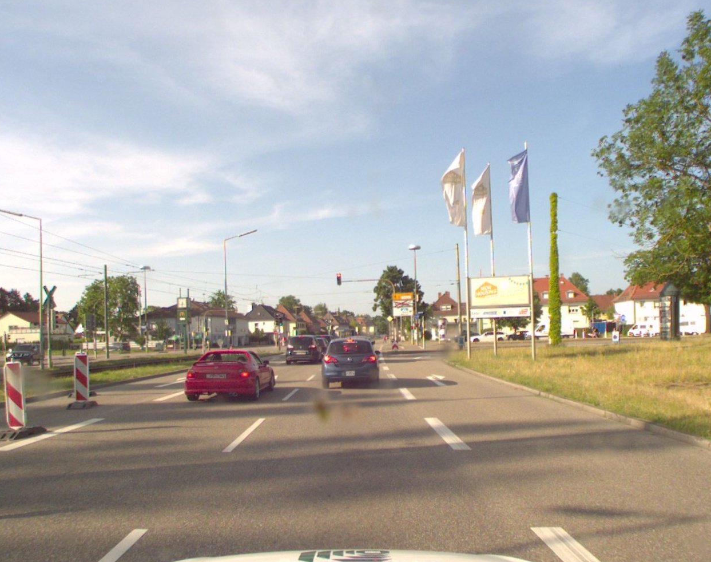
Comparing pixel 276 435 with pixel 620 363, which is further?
pixel 620 363

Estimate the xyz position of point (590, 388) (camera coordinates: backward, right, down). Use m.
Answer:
(-13.76, 5.80, 2.66)

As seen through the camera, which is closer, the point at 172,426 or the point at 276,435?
the point at 276,435

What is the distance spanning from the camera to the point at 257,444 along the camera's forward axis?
25.0 feet

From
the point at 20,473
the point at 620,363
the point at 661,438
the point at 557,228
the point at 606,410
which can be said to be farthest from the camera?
the point at 557,228

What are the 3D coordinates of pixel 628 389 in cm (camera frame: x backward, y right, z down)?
(-1386, 680, 269)

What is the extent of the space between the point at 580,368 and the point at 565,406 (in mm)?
10815

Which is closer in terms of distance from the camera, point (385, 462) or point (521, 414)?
point (385, 462)

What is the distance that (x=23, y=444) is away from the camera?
7.82 metres

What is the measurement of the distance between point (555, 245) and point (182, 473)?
41.6m

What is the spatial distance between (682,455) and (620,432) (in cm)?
164

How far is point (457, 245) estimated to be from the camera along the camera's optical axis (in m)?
53.2

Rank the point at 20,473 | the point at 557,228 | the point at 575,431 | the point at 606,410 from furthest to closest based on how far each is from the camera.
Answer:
the point at 557,228, the point at 606,410, the point at 575,431, the point at 20,473

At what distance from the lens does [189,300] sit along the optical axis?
52.6 metres

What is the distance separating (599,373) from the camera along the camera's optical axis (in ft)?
64.9

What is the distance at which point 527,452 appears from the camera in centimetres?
710

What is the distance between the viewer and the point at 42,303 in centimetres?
3051

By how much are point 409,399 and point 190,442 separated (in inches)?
255

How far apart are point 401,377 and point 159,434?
42.7ft

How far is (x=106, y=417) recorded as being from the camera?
10.4 meters

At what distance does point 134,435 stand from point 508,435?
5.77 m

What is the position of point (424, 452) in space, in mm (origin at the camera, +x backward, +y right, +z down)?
(-7127, 900, 2226)

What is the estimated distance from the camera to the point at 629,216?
18.8 meters
